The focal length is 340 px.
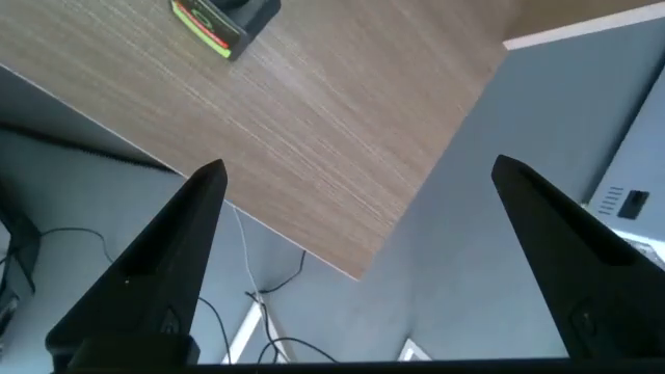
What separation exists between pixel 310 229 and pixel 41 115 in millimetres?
903

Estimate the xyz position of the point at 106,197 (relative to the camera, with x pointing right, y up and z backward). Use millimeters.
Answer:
(-629, -35, -939)

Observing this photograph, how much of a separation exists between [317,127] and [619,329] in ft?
0.99

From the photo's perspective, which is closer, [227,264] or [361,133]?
[361,133]

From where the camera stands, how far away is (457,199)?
4.763ft

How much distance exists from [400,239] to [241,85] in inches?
45.71

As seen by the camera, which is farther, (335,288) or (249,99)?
(335,288)

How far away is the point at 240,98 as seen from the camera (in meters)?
0.31

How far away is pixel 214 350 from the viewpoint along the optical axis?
3.656 ft

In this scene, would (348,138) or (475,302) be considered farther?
(475,302)

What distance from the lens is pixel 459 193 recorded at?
1.45 metres

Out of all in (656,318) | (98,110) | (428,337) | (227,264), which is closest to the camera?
(656,318)

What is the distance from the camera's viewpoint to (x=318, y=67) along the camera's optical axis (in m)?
0.34

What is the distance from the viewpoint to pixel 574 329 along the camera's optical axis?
3.30 inches

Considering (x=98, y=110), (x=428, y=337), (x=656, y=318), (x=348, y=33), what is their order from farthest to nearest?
(x=428, y=337) > (x=348, y=33) > (x=98, y=110) > (x=656, y=318)

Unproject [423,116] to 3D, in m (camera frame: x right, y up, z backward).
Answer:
(0.109, 0.081, -0.399)

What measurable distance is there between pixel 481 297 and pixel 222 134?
5.352 feet

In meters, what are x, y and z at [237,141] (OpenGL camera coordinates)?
(-0.088, 0.041, -0.317)

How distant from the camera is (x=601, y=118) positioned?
1.73 m

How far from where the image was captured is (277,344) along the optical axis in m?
1.22

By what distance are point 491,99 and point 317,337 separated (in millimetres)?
1210

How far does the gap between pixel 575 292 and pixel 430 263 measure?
1447 mm

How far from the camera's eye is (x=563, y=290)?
0.09m
